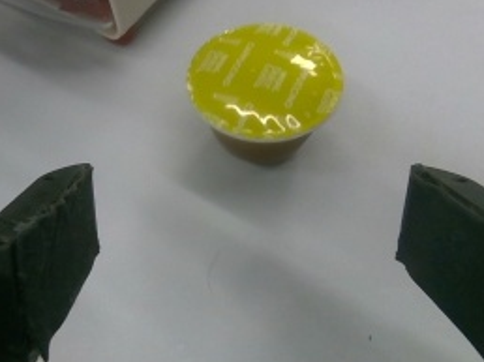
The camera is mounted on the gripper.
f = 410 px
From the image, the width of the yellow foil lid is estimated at 0.05 m.
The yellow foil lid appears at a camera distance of 0.14 m.
